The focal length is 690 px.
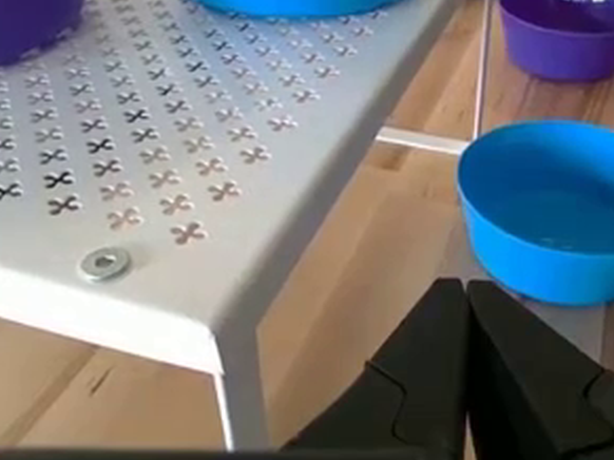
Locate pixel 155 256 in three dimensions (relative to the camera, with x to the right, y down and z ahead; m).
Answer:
(-0.033, 0.006, 0.158)

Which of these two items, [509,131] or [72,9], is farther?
[509,131]

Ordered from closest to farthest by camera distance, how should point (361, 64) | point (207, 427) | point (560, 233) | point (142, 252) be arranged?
point (142, 252)
point (361, 64)
point (207, 427)
point (560, 233)

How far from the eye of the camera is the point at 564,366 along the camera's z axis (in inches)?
2.85

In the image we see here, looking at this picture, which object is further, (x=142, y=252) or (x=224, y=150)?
(x=224, y=150)

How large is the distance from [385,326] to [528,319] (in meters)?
0.25

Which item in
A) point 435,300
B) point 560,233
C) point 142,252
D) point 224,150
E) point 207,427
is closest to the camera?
point 435,300

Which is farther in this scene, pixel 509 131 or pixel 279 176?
pixel 509 131

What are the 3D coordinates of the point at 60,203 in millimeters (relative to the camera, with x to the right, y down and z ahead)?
(-58, -7, 175)

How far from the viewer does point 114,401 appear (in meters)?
0.32

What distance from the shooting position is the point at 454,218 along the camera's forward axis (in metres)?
0.40

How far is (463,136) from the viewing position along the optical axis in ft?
1.52

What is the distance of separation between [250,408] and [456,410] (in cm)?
10.8

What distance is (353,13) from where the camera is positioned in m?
0.25

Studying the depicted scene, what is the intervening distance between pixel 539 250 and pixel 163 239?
8.09 inches

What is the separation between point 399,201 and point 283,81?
0.21 m

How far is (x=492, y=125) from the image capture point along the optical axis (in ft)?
1.55

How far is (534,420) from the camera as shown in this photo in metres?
0.07

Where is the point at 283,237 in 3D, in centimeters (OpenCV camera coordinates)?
(-0.5, 0.2, 16.3)

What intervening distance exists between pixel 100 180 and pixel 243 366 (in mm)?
62

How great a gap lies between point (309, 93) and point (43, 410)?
0.650ft

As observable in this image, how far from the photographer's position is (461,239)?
0.38 m

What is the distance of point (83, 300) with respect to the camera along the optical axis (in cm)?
15.1
